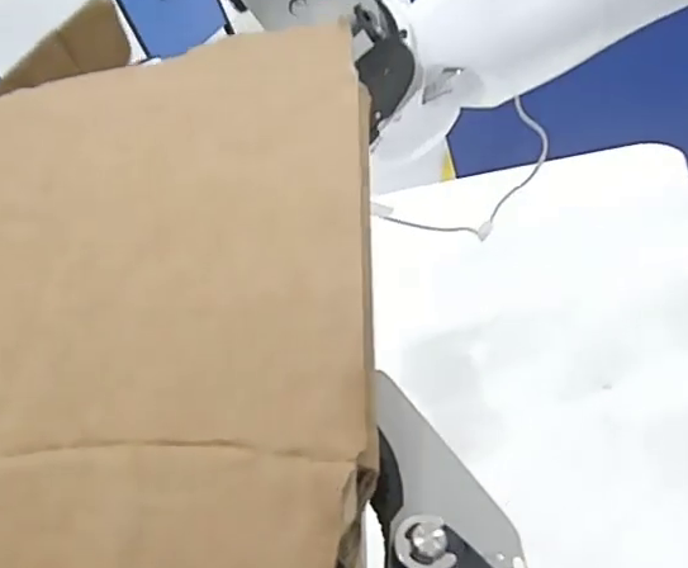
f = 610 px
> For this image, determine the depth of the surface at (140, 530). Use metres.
0.063 m.
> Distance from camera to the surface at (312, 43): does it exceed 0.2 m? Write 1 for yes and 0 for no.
0
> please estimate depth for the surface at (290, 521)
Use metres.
0.063 m.
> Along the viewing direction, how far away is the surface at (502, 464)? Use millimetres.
425 mm.
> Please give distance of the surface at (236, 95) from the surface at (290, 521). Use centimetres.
7.7 cm.
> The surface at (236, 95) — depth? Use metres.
0.112 m.
